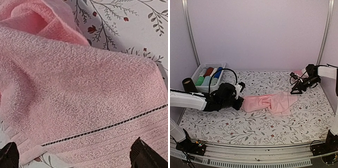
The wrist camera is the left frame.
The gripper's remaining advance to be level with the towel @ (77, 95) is 0.092 m.
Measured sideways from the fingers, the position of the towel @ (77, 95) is 0.004 m to the right.
